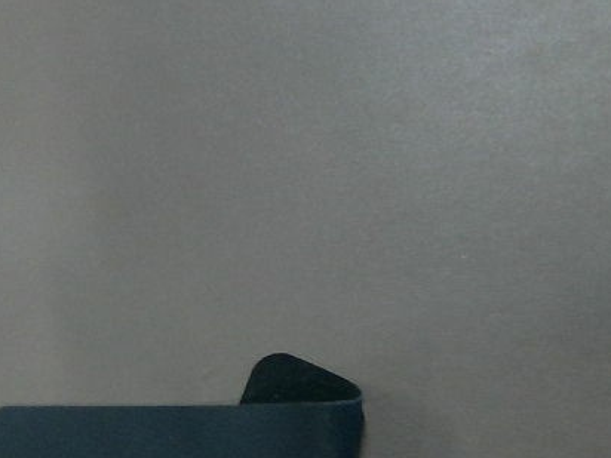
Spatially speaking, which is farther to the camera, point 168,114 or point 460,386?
point 168,114

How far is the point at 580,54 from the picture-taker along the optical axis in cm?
24.2

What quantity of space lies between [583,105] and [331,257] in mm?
100

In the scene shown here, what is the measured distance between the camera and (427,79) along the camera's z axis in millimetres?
251

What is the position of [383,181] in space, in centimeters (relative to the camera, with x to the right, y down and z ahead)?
(2.8, -1.7, 24.8)

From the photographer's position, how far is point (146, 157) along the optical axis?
268mm

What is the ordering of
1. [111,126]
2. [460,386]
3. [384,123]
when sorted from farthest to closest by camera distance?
[111,126]
[384,123]
[460,386]

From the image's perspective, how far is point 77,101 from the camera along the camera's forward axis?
27.8cm

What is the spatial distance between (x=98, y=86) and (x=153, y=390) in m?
0.124

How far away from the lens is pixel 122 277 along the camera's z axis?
0.856 ft

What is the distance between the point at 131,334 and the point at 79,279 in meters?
0.031

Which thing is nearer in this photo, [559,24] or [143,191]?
[559,24]

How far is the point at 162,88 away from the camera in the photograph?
0.892ft

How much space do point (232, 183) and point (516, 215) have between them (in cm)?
10.3

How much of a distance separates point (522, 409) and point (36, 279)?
18.7cm

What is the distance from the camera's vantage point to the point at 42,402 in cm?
25.8

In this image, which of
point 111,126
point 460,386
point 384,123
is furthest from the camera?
point 111,126

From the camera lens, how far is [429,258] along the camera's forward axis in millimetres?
239

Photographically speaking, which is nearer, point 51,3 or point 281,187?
point 281,187

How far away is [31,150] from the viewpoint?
278 mm

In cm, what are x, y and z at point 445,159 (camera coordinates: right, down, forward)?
(4.9, -2.4, 24.4)

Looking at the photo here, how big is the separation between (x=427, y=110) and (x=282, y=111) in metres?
0.053

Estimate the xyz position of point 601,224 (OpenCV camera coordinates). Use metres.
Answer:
(0.097, -0.001, 0.230)
